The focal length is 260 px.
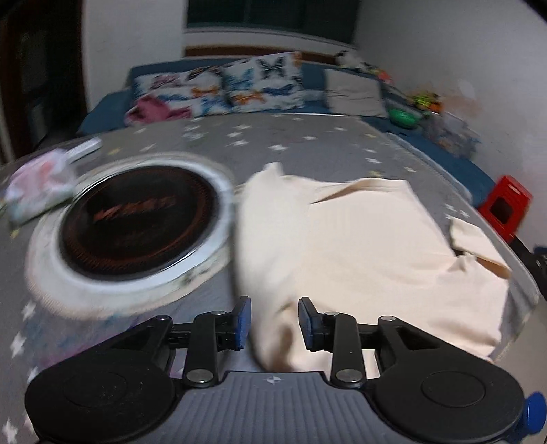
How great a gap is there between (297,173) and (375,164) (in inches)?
7.30

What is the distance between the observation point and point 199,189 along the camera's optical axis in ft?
1.154

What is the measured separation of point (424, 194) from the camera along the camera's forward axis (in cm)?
41.6

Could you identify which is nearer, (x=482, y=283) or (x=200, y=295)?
(x=200, y=295)

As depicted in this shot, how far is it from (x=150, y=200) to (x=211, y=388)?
0.318 meters

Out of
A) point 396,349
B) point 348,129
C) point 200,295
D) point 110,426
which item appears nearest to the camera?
point 110,426

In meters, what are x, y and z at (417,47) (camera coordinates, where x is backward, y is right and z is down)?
(-1.789, 1.404, -1.762)

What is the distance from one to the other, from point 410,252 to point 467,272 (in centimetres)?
9.4

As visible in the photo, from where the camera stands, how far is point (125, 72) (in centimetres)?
145.0

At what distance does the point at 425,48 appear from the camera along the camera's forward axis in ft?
5.623

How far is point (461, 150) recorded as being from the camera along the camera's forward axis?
5.103ft

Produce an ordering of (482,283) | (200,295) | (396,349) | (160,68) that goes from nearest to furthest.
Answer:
(396,349) < (200,295) < (482,283) < (160,68)

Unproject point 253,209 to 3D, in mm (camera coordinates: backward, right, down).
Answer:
(-261, -20, -13)

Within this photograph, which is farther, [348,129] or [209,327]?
[348,129]

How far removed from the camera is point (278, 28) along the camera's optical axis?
2.206 meters

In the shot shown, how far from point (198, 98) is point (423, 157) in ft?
5.076

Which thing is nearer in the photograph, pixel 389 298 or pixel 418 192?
pixel 389 298

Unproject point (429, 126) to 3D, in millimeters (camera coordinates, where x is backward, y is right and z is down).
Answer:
(-1743, 1288, -820)

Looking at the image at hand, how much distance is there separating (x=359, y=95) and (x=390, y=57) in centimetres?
83.1

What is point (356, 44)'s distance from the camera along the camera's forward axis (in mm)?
2511

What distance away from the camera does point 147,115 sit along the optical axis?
1244 mm

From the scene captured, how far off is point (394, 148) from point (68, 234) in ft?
2.255

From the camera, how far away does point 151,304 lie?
206 millimetres
